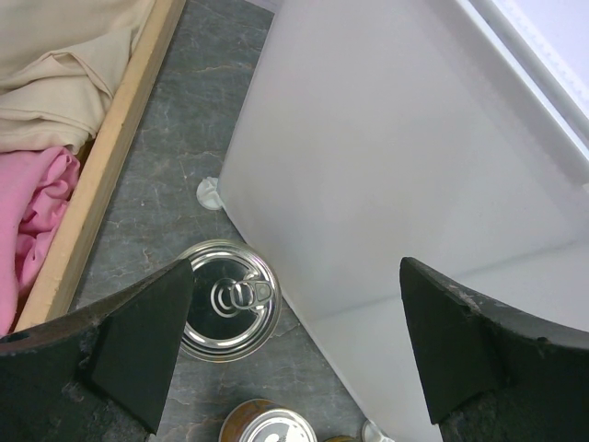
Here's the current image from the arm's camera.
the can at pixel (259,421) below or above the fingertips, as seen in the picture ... below
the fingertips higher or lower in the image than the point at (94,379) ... higher
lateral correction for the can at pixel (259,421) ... left
